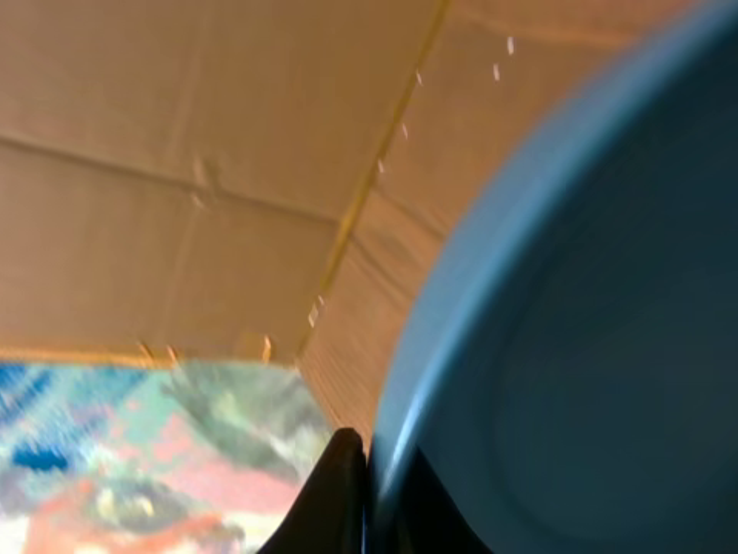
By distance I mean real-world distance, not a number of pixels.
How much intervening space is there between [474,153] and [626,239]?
14.15 inches

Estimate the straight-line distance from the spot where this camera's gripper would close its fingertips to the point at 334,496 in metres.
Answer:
0.029

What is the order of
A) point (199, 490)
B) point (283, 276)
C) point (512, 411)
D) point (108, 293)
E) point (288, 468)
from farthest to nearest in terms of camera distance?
1. point (288, 468)
2. point (199, 490)
3. point (283, 276)
4. point (108, 293)
5. point (512, 411)

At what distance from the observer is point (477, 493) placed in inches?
4.92

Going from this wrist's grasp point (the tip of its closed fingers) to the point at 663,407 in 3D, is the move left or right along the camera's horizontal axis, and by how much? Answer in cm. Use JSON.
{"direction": "right", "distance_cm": 8.1}

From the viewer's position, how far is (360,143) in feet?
1.916

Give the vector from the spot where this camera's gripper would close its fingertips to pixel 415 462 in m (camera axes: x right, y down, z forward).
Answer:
(0.007, -0.006, -0.020)

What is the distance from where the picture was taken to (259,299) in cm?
61.7

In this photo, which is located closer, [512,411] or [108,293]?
[512,411]

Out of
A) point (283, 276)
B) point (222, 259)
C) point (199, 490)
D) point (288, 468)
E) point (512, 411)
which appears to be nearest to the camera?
point (512, 411)

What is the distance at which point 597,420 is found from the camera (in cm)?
13.2

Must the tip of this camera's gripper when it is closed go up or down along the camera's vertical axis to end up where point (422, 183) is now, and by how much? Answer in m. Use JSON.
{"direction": "up", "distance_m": 0.128}

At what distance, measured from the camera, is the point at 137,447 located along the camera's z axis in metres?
0.645

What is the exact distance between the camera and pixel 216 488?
0.744 meters

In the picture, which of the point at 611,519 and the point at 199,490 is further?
the point at 199,490

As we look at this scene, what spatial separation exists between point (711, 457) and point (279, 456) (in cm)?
71.0

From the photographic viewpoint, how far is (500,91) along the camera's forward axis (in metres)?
0.436

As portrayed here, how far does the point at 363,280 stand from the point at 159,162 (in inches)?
9.64

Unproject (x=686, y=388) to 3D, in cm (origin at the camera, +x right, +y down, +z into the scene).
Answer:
(8.7, 3.1, 13.5)

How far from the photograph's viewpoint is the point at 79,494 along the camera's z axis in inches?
25.00

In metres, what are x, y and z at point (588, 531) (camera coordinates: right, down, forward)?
(0.063, 0.073, 0.142)

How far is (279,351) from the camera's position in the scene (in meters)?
0.666

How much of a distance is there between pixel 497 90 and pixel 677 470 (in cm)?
36.9

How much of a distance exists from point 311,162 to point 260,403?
1.160 ft

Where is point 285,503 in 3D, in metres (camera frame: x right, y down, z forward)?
(-0.139, 0.376, 0.827)

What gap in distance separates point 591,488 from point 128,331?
0.533 metres

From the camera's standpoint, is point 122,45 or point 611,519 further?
point 122,45
